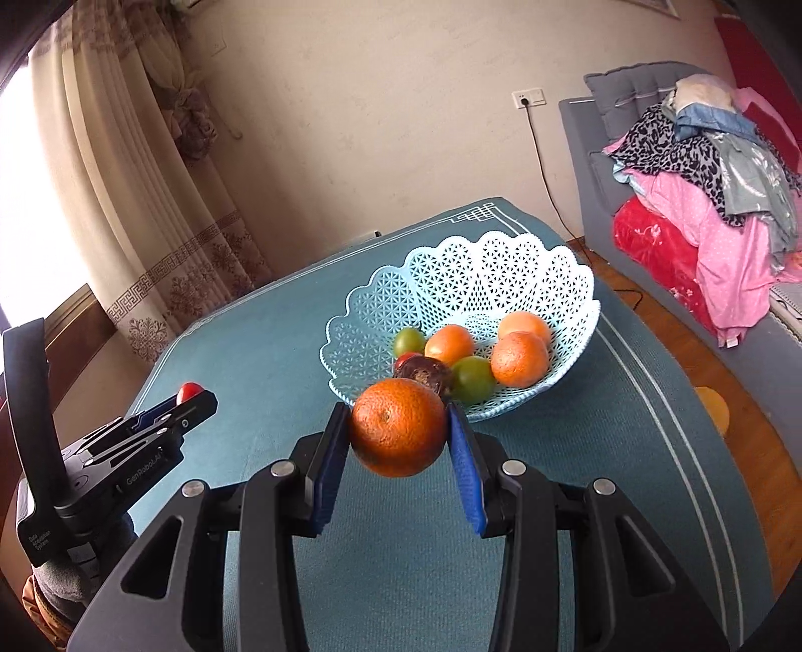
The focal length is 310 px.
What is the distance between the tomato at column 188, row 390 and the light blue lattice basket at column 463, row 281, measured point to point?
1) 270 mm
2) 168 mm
1
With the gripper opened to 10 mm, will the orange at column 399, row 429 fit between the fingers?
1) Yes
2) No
2
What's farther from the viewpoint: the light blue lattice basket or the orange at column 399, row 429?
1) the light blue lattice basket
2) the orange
1
